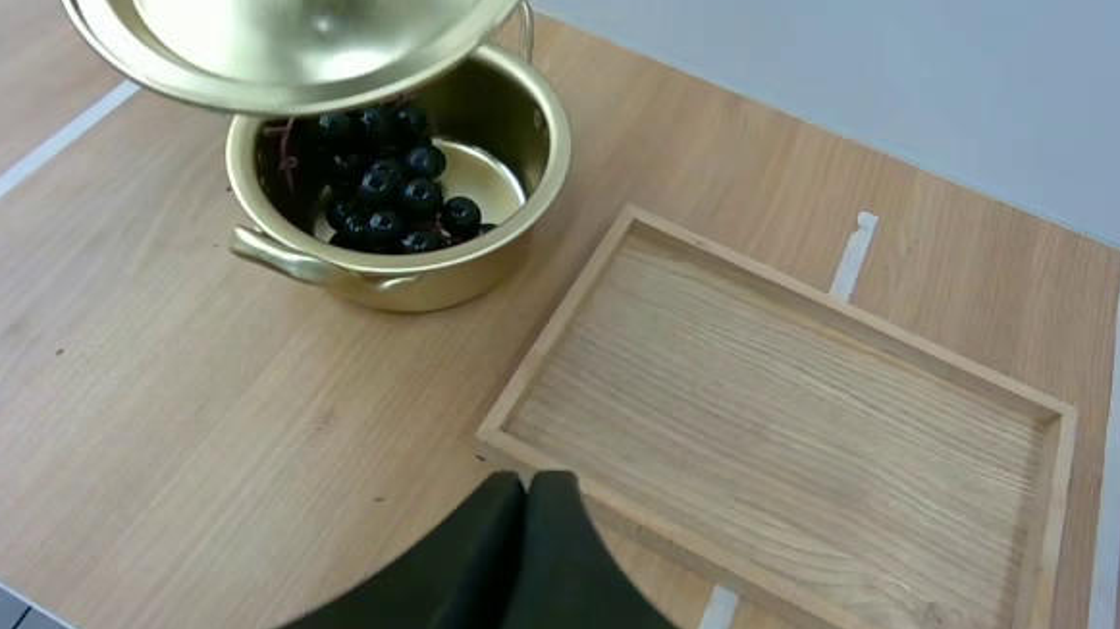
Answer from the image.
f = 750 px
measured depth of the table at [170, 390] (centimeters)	35.9
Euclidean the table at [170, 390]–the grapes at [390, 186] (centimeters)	14.5
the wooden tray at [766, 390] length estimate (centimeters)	25.9
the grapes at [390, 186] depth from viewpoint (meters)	0.375
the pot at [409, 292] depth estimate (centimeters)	36.4
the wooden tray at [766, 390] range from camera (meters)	0.382
